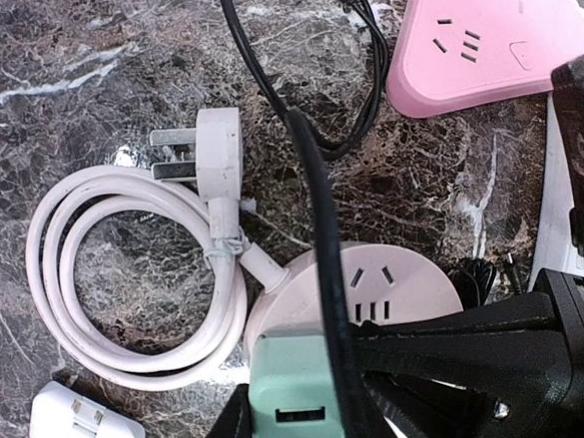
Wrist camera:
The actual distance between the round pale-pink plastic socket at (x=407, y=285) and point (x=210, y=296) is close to 0.09 metres.
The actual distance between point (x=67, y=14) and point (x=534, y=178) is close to 0.28 metres.
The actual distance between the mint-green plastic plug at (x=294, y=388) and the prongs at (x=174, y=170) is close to 0.09 metres.
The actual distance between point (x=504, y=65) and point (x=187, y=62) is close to 0.14 metres.
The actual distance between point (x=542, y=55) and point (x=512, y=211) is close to 0.09 metres.
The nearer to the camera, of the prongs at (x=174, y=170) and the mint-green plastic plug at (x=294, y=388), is the mint-green plastic plug.
